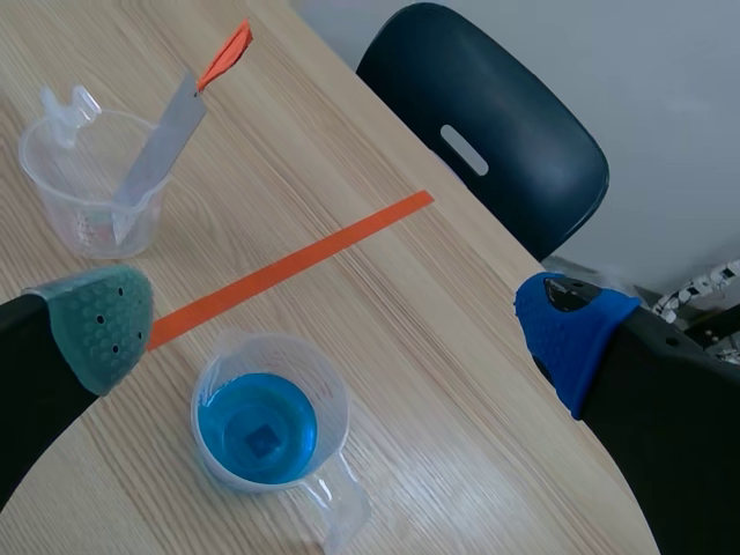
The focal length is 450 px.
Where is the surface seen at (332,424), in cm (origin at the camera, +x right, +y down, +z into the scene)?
(-2.9, 9.8, 29.6)

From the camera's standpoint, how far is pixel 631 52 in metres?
1.067

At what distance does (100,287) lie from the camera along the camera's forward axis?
0.297 ft

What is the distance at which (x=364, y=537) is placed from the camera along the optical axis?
0.328 m

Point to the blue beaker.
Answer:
(260, 422)

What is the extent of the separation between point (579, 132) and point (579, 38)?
575 millimetres

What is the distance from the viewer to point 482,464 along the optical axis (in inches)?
15.52

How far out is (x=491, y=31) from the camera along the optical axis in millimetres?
1071

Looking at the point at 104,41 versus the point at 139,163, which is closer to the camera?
the point at 139,163

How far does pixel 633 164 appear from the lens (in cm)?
133.1

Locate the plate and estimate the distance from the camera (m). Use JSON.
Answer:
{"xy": [156, 152], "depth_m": 0.333}

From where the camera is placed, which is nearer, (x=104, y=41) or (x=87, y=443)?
(x=87, y=443)

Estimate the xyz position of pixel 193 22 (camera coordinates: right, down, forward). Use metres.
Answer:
(-0.231, -0.318, 0.562)

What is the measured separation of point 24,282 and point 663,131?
1.439 m

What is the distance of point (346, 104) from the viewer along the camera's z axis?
0.592 meters

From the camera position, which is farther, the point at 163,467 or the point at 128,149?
the point at 128,149

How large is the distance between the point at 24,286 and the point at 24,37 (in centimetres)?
29.0

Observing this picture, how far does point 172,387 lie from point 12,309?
0.280m

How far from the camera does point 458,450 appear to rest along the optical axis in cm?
39.3
